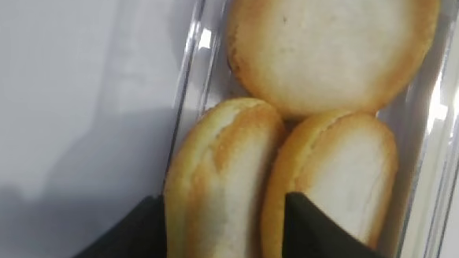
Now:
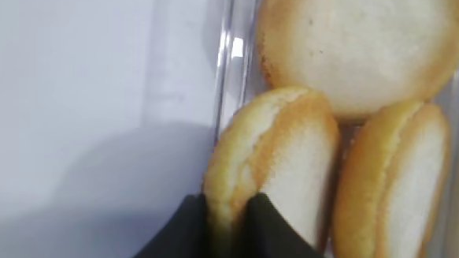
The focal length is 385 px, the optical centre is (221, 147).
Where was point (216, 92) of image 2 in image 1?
[182, 80]
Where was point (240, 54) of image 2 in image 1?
[207, 46]
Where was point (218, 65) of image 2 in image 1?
[185, 54]
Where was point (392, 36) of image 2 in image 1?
[358, 42]
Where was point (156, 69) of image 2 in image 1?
[121, 51]
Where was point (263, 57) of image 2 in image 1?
[234, 50]
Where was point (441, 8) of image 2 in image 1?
[404, 19]
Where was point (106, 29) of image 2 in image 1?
[70, 2]
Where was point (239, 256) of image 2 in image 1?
moved
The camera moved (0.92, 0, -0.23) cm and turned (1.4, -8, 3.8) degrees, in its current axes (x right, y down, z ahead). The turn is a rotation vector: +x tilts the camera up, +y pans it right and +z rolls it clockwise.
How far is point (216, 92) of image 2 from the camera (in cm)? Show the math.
Same point in image 1: (182, 80)
Lens distortion: small
Corrected for the turn = (182, 80) rotated by (-1.4, 8, -3.8) degrees = (232, 91)
Shift in x = 232 − 216 = 16 px
Pixels from centre = 232 − 221 = 11 px
Depth = (focal length × move right − pixels from centre × move ahead) ÷ shift = (385 × 0.92 − 11 × (-0.23)) ÷ 16 = (354.2 − (-2.53)) ÷ 16 = 356.73 ÷ 16 = 22.3 cm
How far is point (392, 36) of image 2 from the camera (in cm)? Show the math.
Same point in image 1: (358, 42)
Lens distortion: small
Corrected for the turn = (358, 42) rotated by (-1.4, 8, -3.8) degrees = (413, 35)
Shift in x = 413 − 392 = 21 px
Pixels from centre = 413 − 221 = 192 px
Depth = (focal length × move right − pixels from centre × move ahead) ÷ shift = (385 × 0.92 − 192 × (-0.23)) ÷ 21 = (354.2 − (-44.16)) ÷ 21 = 398.36 ÷ 21 = 19.0 cm
